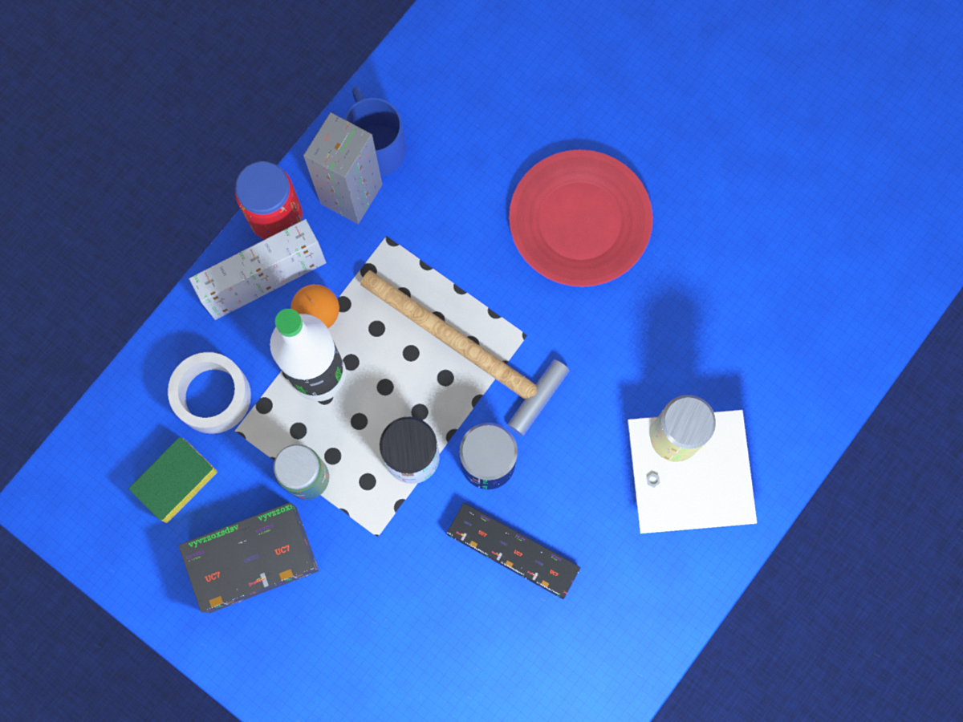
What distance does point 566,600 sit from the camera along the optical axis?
180.6cm

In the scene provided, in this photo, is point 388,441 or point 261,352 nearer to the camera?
point 388,441

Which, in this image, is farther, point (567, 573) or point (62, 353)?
point (62, 353)

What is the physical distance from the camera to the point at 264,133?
9.611ft

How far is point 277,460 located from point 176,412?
0.179 metres

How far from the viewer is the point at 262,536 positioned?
176.2 centimetres

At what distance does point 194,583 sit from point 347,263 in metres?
0.485

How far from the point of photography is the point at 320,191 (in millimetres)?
1857

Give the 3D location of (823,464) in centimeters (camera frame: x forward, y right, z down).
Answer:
(184.5, 46.3, 14.1)

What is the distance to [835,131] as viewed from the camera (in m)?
1.946

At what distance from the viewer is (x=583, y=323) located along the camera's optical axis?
6.189 feet

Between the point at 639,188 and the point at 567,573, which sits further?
the point at 639,188

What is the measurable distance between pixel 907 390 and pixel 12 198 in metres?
1.920

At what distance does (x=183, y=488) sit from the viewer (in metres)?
1.799

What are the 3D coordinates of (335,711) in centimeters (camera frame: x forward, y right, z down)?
(177.6, -19.0, 45.7)

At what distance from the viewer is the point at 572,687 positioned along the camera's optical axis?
178.2 cm

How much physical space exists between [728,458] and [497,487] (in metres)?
0.307

